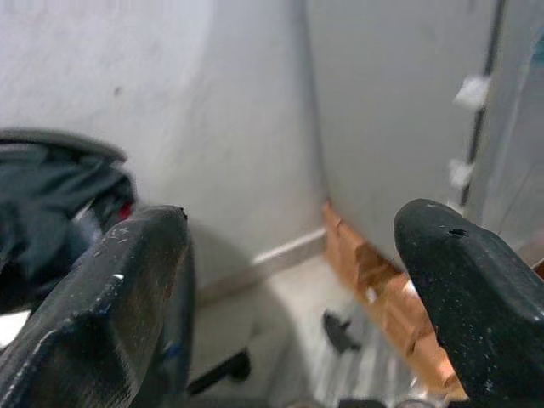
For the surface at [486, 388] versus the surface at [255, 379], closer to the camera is the surface at [486, 388].
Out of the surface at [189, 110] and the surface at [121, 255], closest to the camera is the surface at [121, 255].
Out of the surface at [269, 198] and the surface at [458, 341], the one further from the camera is the surface at [269, 198].
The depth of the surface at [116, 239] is 2.9 inches.
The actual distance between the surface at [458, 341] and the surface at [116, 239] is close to 3.0 inches.
